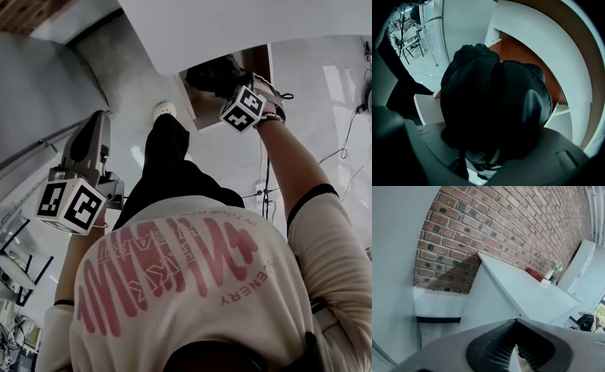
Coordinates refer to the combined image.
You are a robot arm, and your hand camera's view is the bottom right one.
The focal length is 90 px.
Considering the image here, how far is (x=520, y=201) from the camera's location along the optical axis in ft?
1.659

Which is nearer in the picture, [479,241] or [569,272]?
[479,241]

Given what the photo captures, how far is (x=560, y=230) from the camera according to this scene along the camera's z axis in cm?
78.7

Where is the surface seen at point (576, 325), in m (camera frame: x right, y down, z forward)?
(2.204, 1.298, 1.389)

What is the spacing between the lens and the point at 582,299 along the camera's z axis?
5.180 ft

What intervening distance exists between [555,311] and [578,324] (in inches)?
92.62

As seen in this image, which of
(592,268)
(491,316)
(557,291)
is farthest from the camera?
(592,268)

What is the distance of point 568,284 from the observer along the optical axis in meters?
1.249

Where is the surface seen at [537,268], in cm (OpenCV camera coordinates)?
(61.6, -14.3, 99.3)

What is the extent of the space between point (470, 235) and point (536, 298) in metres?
0.553

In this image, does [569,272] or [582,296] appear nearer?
[569,272]

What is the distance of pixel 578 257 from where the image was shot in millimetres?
1100

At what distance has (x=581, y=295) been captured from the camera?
1.623 m

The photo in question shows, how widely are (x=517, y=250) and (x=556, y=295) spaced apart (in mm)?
524

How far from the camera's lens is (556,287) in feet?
3.035

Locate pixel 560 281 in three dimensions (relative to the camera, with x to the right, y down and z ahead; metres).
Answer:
(1.447, 0.071, 1.374)

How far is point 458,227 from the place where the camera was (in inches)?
20.24

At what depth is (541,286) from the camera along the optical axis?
23.36 inches

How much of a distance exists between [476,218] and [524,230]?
0.418 m

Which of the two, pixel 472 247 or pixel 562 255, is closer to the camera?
pixel 472 247

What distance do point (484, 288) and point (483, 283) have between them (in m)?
0.037

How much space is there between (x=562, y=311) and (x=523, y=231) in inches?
27.22

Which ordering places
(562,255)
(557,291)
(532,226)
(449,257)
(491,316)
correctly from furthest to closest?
(562,255), (557,291), (532,226), (449,257), (491,316)
